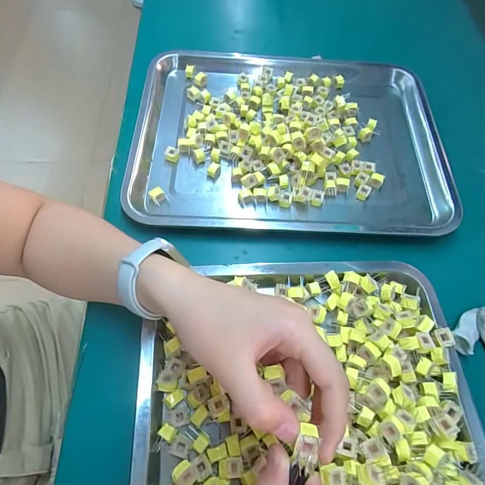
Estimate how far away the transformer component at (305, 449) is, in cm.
18.5
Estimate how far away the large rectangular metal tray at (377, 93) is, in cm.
42.9
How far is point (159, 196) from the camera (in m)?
0.38
